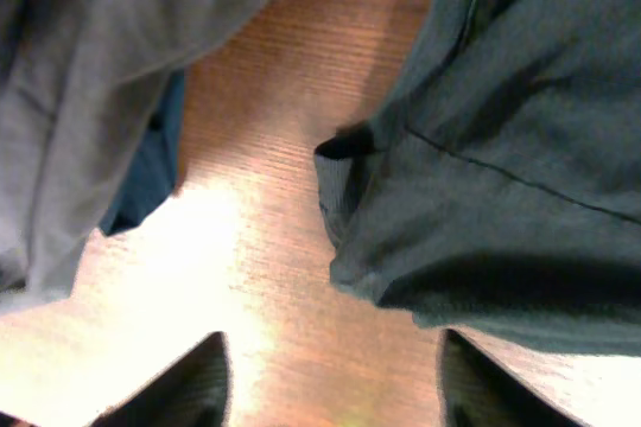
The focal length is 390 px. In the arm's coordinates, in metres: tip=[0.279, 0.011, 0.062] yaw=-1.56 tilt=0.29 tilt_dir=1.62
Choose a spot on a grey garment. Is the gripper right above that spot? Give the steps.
Grey garment: pixel (519, 185)
Spot straight below the gripper: (372, 254)
Error right in the picture: about 0.042 m
Error up in the picture: about 0.030 m
Picture right, in the arm's axes = (cos(yaw), sin(yaw)) = (cos(-1.56), sin(-1.56)) = (0.011, -1.000)
Picture up, in the arm's axes = (-sin(yaw), cos(yaw)) = (1.000, 0.011)
Move = error right * picture right + error up * picture up = 0.042 * (0.011, -1.000) + 0.030 * (1.000, 0.011) = (0.030, -0.042) m
Goal = tip + move = (0.279, 0.011) + (0.030, -0.042) = (0.309, -0.031) m
Length of the move = sqrt(0.030^2 + (-0.042)^2) = 0.052 m
Lined up (within 0.02 m)? 0.052 >= 0.02, so no
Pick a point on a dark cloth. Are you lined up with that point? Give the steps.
Dark cloth: pixel (150, 183)
Spot straight below the gripper: (372, 254)
Error right in the picture: about -0.100 m
Error up in the picture: about 0.010 m
Picture right, in the arm's axes = (cos(yaw), sin(yaw)) = (cos(-1.56), sin(-1.56)) = (0.011, -1.000)
Picture up, in the arm's axes = (-sin(yaw), cos(yaw)) = (1.000, 0.011)
Move = error right * picture right + error up * picture up = -0.100 * (0.011, -1.000) + 0.010 * (1.000, 0.011) = (0.009, 0.100) m
Goal = tip + move = (0.279, 0.011) + (0.009, 0.100) = (0.288, 0.111) m
Length of the move = sqrt(0.009^2 + 0.100^2) = 0.100 m
Lined up (within 0.02 m)? 0.100 >= 0.02, so no
